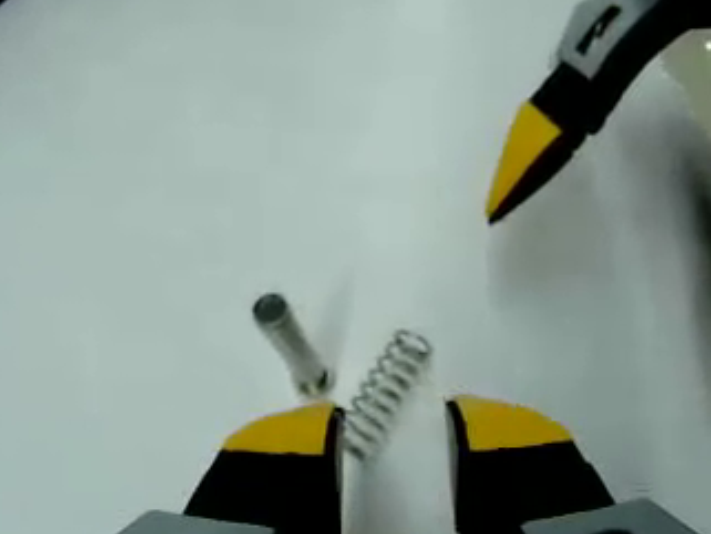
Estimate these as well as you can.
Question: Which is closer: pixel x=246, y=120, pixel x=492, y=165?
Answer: Pixel x=246, y=120 and pixel x=492, y=165 differ in depth, and the closer of them is pixel x=492, y=165.

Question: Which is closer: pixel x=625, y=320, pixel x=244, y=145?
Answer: Pixel x=625, y=320 and pixel x=244, y=145 differ in depth, and the closer of them is pixel x=625, y=320.

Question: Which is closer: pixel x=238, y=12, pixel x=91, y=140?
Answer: Pixel x=238, y=12 and pixel x=91, y=140 differ in depth, and the closer of them is pixel x=91, y=140.

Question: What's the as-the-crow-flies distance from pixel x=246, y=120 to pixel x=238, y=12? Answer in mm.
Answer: Between pixel x=246, y=120 and pixel x=238, y=12, the distance is 197 mm.

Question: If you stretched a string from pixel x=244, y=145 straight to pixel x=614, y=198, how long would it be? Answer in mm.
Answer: The Euclidean distance from pixel x=244, y=145 to pixel x=614, y=198 measures 217 mm.

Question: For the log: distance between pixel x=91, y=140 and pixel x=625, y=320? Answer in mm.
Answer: Measured point to point, pixel x=91, y=140 and pixel x=625, y=320 are 364 mm apart.

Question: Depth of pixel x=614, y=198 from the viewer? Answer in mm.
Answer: The camera sees pixel x=614, y=198 at a depth of 215 mm.

